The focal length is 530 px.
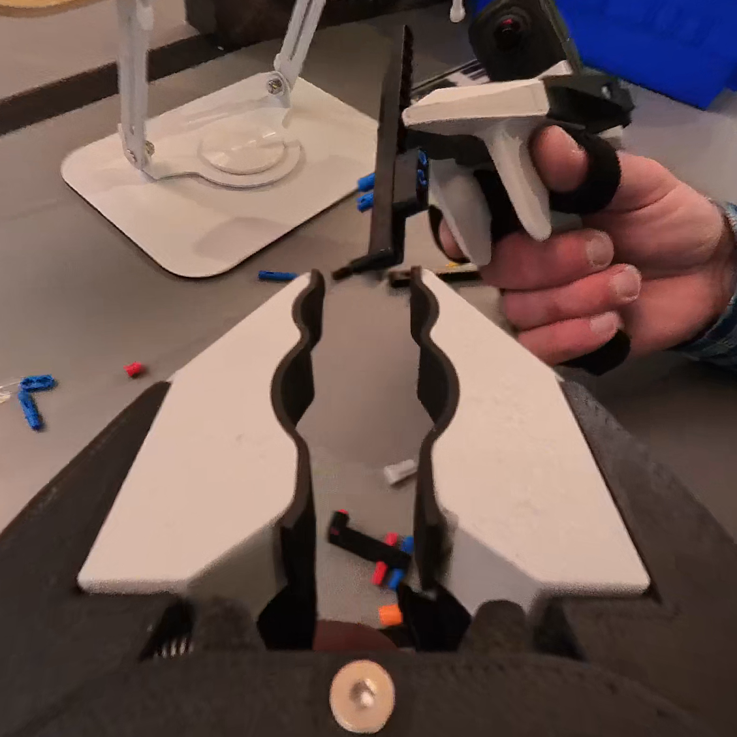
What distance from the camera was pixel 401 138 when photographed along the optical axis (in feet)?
0.544

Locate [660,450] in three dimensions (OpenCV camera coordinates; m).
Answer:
(0.159, 0.043, 0.292)

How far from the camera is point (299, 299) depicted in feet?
0.383

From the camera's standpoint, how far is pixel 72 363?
0.288m

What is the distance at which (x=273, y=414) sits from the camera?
0.285 ft

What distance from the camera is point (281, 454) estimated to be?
8.0cm

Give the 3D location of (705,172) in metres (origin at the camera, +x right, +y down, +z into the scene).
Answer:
(0.291, -0.173, 0.446)

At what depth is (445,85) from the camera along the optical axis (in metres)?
0.487

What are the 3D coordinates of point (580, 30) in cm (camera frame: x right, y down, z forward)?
(21.5, -34.8, 51.4)

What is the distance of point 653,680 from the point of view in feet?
0.186

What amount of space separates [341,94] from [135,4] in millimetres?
243

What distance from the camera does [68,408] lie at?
27.4cm

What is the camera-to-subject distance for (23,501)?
248mm
